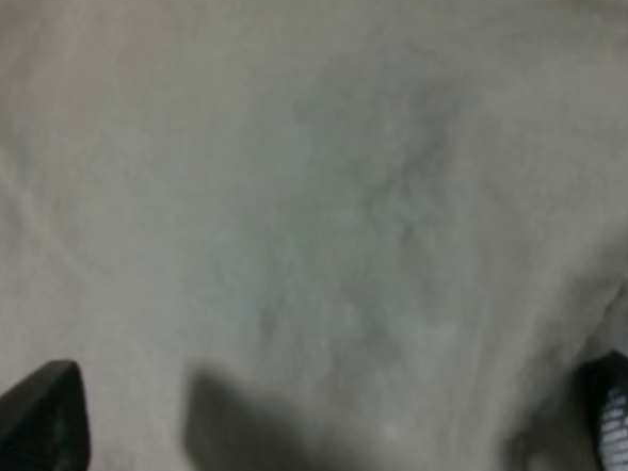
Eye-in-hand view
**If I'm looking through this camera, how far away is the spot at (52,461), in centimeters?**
10.3

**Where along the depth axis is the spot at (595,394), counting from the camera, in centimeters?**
11.2

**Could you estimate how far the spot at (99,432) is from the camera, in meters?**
0.155

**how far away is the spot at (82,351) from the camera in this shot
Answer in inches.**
6.3

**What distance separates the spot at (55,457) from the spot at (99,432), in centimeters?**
5.3

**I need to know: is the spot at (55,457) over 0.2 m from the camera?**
no

